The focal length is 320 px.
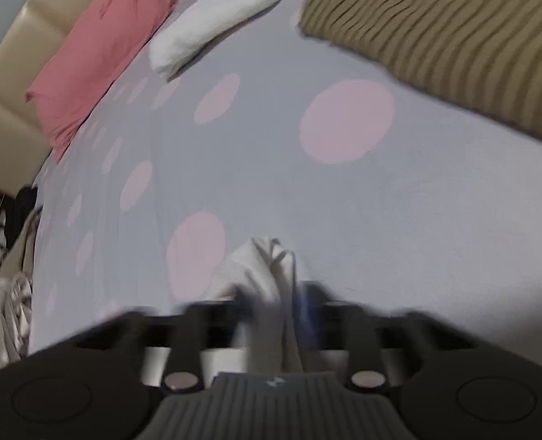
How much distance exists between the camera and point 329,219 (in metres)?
0.178

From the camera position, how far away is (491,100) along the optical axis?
126 millimetres

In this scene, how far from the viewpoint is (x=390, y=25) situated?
178 millimetres

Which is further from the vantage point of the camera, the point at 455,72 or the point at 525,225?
the point at 455,72

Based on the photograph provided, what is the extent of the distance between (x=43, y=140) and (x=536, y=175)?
1.602m

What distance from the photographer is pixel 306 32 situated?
26.2 centimetres

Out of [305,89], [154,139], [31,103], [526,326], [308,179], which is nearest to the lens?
[526,326]

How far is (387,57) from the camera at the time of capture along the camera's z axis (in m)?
0.179

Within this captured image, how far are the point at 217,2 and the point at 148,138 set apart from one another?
223 mm

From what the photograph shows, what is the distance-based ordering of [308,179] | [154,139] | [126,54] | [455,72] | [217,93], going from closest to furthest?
1. [455,72]
2. [308,179]
3. [217,93]
4. [154,139]
5. [126,54]

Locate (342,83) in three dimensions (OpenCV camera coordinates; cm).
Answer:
(5.2, -10.1, 21.6)

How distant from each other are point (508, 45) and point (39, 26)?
1403mm

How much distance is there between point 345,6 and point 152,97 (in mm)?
378

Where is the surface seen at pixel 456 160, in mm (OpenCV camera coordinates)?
(95, -30, 143)

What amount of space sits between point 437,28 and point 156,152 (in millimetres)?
328

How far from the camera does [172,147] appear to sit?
344 millimetres

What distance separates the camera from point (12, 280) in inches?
22.44

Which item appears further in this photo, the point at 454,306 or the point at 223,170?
the point at 223,170

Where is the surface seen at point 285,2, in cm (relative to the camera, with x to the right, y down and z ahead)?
(1.6, -27.8, 34.0)

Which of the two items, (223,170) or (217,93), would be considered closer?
(223,170)

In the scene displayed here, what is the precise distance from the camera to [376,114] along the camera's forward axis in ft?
0.610

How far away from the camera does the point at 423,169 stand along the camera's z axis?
153 millimetres

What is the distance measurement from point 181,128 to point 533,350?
37.4 centimetres
